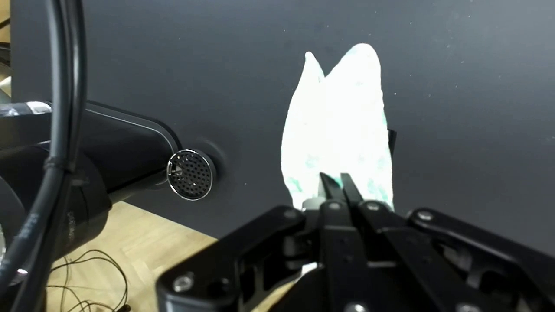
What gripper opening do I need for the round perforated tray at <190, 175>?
8.9 centimeters.
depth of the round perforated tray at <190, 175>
55.2 centimeters.
